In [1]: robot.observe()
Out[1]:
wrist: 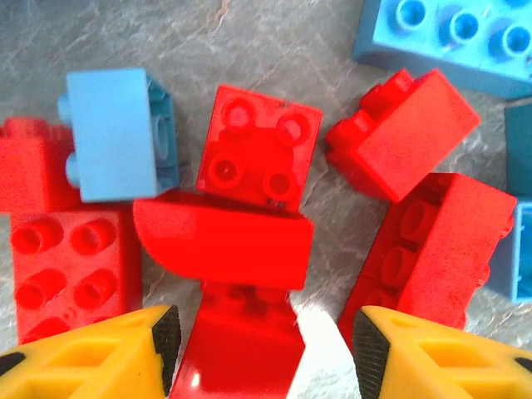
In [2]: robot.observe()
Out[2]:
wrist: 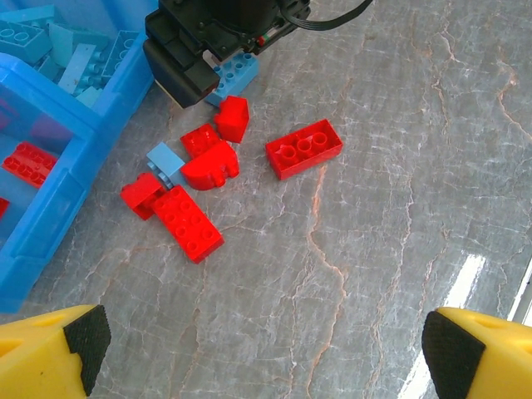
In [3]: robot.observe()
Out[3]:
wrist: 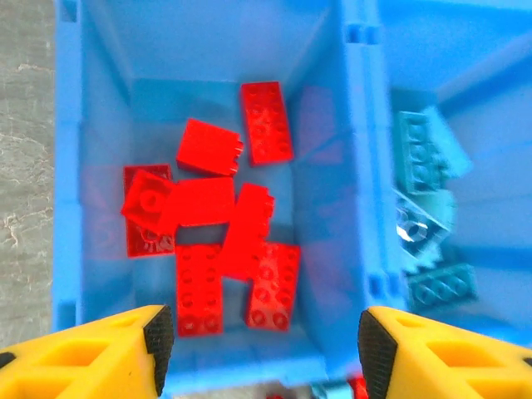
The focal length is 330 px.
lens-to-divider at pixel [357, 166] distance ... 168 millimeters.
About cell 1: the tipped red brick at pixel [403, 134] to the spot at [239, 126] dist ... 44 millimeters.
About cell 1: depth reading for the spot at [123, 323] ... 77 millimeters.
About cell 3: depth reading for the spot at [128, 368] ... 65 millimeters.
